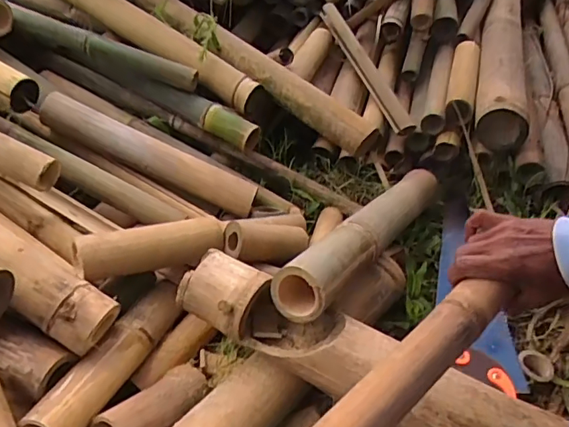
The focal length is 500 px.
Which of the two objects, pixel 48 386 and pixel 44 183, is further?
pixel 44 183

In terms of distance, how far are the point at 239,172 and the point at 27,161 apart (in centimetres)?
37.1

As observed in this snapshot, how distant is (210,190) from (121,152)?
16.5 centimetres

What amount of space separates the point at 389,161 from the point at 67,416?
2.351 feet

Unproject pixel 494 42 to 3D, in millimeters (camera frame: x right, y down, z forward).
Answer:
(474, -385, 1136)

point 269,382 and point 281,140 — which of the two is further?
point 281,140

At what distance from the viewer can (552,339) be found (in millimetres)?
737

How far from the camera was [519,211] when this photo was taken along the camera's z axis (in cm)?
92.8

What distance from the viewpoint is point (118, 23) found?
1053 mm

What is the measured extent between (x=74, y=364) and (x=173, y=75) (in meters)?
0.54

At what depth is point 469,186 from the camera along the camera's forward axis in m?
0.98

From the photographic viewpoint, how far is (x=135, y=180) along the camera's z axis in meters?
0.88

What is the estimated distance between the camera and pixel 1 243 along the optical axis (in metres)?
0.62

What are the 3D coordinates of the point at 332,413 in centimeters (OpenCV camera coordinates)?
(4.1, 17.0, 42.9)

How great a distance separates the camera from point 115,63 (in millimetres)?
951

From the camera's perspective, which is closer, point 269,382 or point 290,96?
point 269,382

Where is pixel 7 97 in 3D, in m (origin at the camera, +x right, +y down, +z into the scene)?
(-0.397, -0.166, 0.727)

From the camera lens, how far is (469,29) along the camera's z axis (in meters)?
1.13

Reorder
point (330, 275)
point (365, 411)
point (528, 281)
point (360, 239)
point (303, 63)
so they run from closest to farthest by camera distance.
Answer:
point (365, 411) < point (528, 281) < point (330, 275) < point (360, 239) < point (303, 63)

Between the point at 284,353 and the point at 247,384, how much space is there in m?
0.07

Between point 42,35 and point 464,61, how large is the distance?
2.807 ft

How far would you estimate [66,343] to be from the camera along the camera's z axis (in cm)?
60.8

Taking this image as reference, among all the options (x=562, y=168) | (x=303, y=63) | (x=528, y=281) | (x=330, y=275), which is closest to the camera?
(x=528, y=281)
